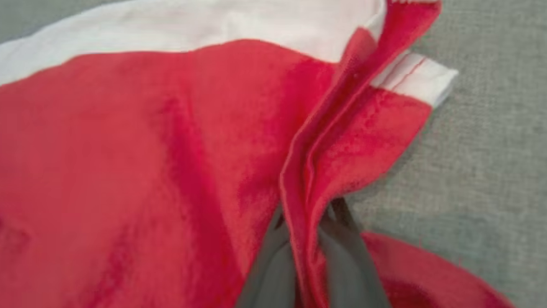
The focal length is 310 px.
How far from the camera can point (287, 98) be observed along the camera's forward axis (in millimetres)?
100

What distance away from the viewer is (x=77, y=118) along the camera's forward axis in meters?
0.125

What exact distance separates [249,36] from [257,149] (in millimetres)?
45

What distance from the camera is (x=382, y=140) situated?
87 mm

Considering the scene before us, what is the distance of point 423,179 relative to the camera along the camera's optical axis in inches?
3.63

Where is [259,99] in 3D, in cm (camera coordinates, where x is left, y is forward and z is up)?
(0.5, 10.1, 1.8)

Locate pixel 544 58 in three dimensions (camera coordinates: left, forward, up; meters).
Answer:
(-0.092, 0.095, 0.033)

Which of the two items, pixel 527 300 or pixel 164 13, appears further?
pixel 164 13

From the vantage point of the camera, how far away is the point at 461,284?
7.2cm

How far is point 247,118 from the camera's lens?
10.0cm

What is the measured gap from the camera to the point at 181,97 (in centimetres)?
11.5

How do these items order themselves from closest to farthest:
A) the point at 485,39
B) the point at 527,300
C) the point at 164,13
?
the point at 527,300 < the point at 485,39 < the point at 164,13

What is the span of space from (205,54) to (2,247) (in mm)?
102

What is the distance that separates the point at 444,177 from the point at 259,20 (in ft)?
0.274

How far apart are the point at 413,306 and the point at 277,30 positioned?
0.096 m

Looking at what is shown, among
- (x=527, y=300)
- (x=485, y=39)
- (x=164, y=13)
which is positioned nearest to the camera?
(x=527, y=300)

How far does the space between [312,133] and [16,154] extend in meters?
0.123

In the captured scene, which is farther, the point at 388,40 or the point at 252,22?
the point at 252,22

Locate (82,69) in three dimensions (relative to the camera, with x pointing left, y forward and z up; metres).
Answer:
(0.079, 0.132, 0.035)

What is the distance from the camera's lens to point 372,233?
88 millimetres

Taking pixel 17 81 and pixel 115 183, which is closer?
pixel 115 183

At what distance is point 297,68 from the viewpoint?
0.335 feet
